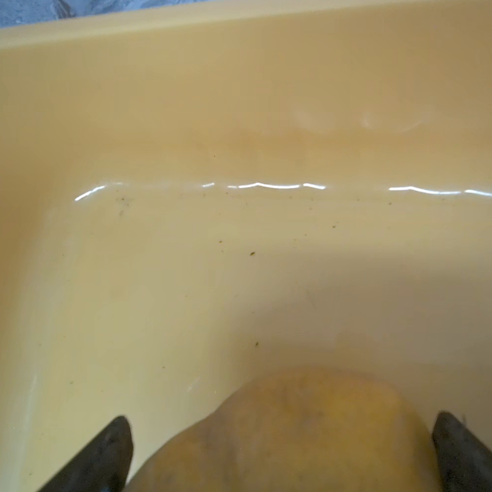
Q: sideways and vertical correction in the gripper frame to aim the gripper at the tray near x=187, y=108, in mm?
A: To center the tray near x=187, y=108 on the tool axis, the gripper moves 38 millimetres left and 75 millimetres up.
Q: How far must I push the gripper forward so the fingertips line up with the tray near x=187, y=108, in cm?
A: 7.1 centimetres ahead.
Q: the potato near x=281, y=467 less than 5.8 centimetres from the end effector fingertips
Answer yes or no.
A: yes
